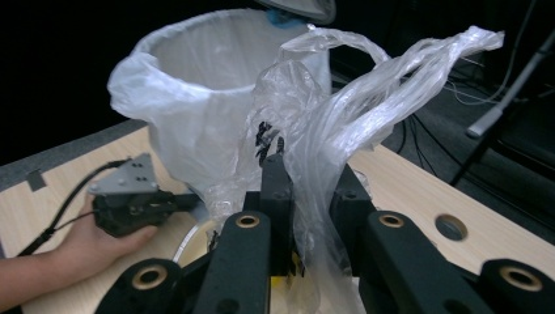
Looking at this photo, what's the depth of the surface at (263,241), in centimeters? Maybe 6.4 centimeters.
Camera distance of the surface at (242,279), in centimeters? Roughly 5.4 centimeters.
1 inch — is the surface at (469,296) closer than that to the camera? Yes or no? no
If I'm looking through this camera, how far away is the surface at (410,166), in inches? The camera is 21.2 inches from the surface at (410,166).
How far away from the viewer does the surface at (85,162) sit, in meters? Around 0.519 meters.
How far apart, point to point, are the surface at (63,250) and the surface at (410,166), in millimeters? About 556 millimeters, straight-line.
